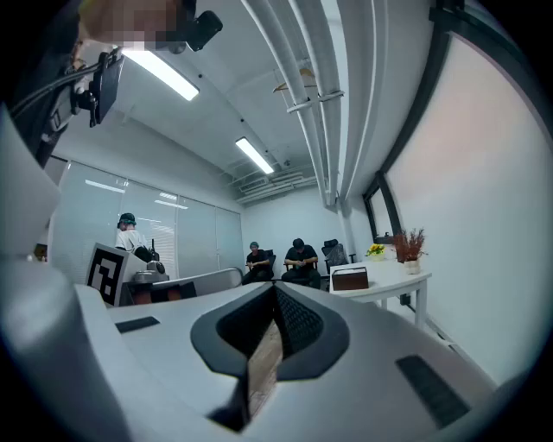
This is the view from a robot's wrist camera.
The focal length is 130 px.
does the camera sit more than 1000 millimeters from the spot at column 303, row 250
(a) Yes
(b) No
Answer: a
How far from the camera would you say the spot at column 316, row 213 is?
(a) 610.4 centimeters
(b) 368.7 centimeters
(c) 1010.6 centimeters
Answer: b
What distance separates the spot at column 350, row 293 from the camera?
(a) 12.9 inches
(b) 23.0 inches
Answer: b
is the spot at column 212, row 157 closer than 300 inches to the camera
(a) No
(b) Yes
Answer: b
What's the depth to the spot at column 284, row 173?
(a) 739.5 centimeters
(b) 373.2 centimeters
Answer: b
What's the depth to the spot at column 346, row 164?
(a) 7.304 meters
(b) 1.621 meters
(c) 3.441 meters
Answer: b
